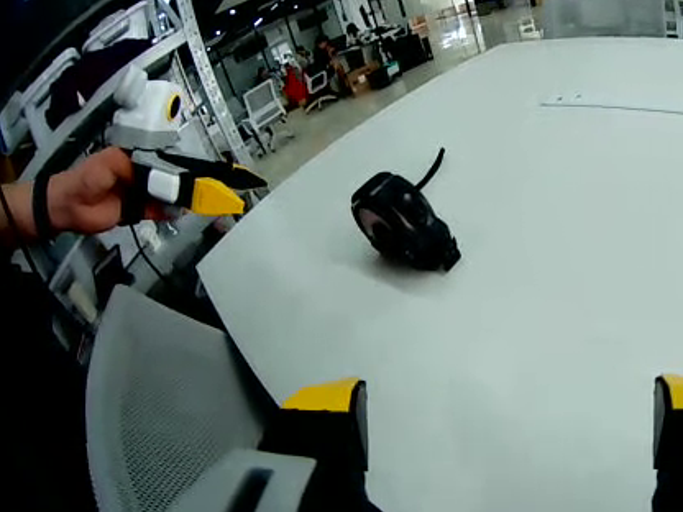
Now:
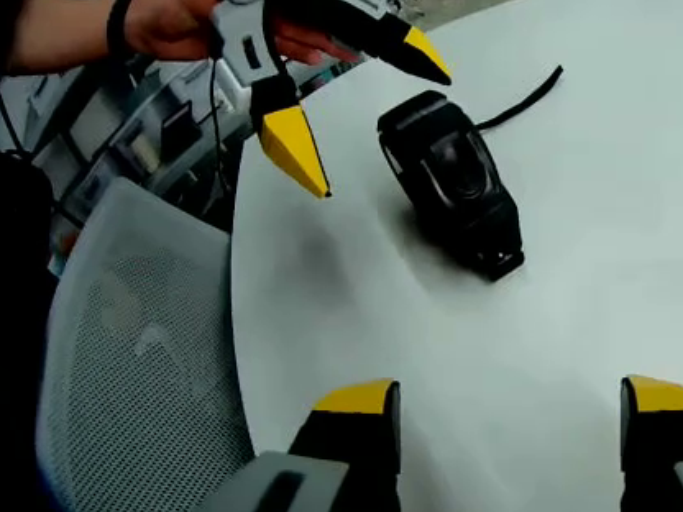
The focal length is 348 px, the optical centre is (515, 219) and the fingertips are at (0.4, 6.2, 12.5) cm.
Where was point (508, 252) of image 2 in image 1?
[450, 250]
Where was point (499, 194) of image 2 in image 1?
[435, 220]
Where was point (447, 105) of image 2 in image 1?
[394, 177]
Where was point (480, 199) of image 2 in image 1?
[427, 224]
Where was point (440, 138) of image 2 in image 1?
[401, 190]
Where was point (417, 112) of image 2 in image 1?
[380, 183]
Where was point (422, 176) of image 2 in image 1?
[395, 217]
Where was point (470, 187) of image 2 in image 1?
[421, 217]
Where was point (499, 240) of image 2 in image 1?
[444, 244]
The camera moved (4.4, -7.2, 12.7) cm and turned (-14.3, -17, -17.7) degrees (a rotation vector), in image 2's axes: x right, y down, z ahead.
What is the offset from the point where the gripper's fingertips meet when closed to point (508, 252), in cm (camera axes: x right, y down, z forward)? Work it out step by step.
In image 1: (450, 250)
Lens distortion: small
With the camera's turn undone = (450, 250) rotated by (14.3, 17, 17.7) degrees = (560, 158)
Shift in y = 158 − 252 = -94 px
Pixels from centre = 158 − 219 = -61 px
Depth = (focal length × move down − pixels from centre × move ahead) / shift = (348 × (-7.2) − (-61) × 12.7) / (-94) = (-2505.6 − (-774.7)) / (-94) = -1730.9 / (-94) = 18.4 cm
Right of the camera = (x − centre x) × depth / focal length = (508 − 515) × 18.4 / 348 = -0.4 cm
Down from the camera = (y − centre y) × depth / focal length = (252 − 219) × 18.4 / 348 = 1.7 cm
From the fingertips = (right, down, depth) − fingertips = (-0.4, 1.7, 18.4) − (0.4, 6.2, 12.5) = (-0.8, -4.5, 5.9) cm
Would closing now pinch that exact spot? no
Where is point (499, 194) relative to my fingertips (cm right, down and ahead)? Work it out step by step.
In image 1: (435, 220)
Lens distortion: small
With the camera's turn undone = (435, 220) rotated by (14.3, 17, 17.7) degrees = (555, 124)
Shift in y = 124 − 194 = -70 px
Pixels from centre = 124 − 219 = -95 px
Depth = (focal length × move down − pixels from centre × move ahead) / shift = (348 × (-7.2) − (-95) × 12.7) / (-70) = (-2505.6 − (-1206.5)) / (-70) = -1299.1 / (-70) = 18.6 cm
Right of the camera = (x − centre x) × depth / focal length = (499 − 515) × 18.6 / 348 = -0.9 cm
Down from the camera = (y − centre y) × depth / focal length = (194 − 219) × 18.6 / 348 = -1.3 cm
From the fingertips = (right, down, depth) − fingertips = (-0.9, -1.3, 18.6) − (0.4, 6.2, 12.5) = (-1.3, -7.5, 6.1) cm
Would closing now pinch that exact spot? no
